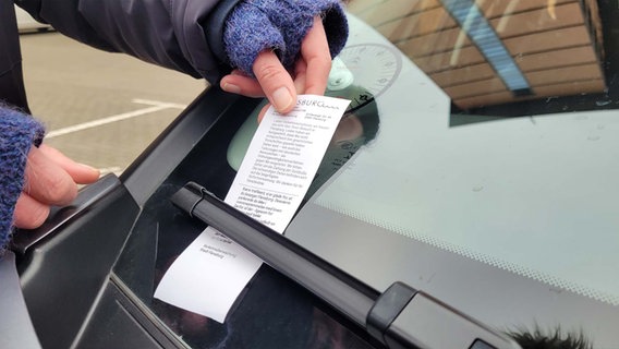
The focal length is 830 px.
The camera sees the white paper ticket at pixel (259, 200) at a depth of 23 inches.
